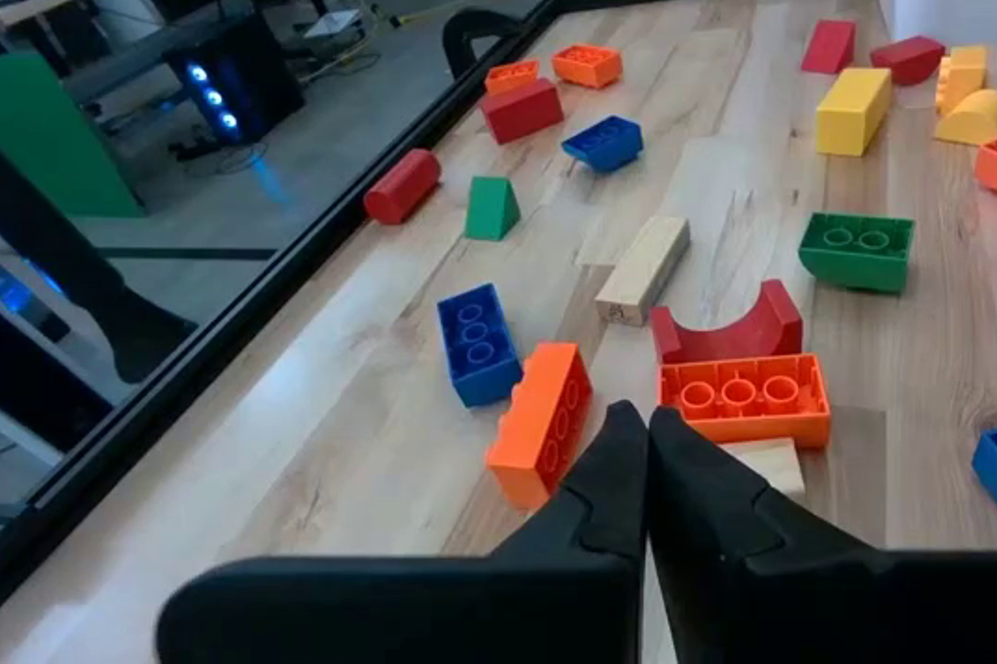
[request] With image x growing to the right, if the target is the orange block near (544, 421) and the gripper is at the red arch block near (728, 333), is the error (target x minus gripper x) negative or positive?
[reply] Negative
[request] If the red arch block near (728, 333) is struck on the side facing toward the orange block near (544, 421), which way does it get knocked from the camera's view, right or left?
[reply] Right
